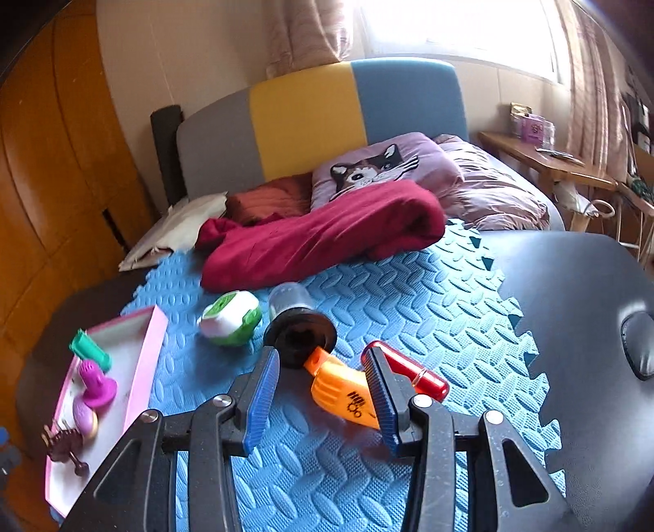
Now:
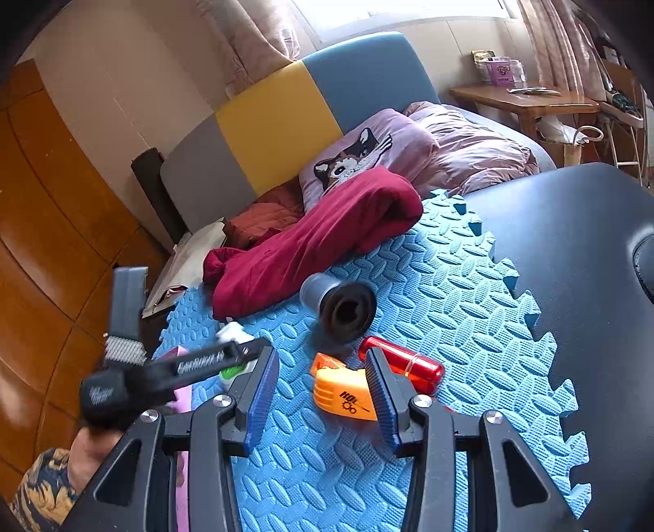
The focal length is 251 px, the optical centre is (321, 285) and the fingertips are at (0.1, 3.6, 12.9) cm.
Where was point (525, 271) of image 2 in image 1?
[527, 314]
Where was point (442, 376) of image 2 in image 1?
[447, 395]
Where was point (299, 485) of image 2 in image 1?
[269, 487]
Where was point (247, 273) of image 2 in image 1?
[249, 249]
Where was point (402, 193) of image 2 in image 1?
[432, 210]
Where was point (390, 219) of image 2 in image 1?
[412, 232]
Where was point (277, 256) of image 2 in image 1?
[285, 239]
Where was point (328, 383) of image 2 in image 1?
[337, 379]
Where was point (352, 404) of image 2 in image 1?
[359, 407]
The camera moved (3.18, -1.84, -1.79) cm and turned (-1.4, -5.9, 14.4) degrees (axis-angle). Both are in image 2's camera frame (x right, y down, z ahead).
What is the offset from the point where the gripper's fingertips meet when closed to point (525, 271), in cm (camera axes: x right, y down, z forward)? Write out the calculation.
Same point in image 1: (527, 314)
Lens distortion: too large to triangulate
Estimated depth ≈ 19.0 cm
Right of the camera ≈ 20.4 cm
Down from the camera ≈ -1.4 cm
Offset = (right, down, depth) - fingertips = (20.4, -1.4, 19.0) - (0.1, 3.6, 12.9) = (20.3, -5.0, 6.1) cm
Is that point where the fingertips would close? no
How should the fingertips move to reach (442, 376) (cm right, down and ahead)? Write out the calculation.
Same point in image 1: (447, 395)
Lens distortion: too large to triangulate
Estimated depth ≈ 15.7 cm
Right of the camera ≈ 8.7 cm
Down from the camera ≈ 6.5 cm
Offset = (right, down, depth) - fingertips = (8.7, 6.5, 15.7) - (0.1, 3.6, 12.9) = (8.6, 2.9, 2.8) cm
Is that point where the fingertips would close? no
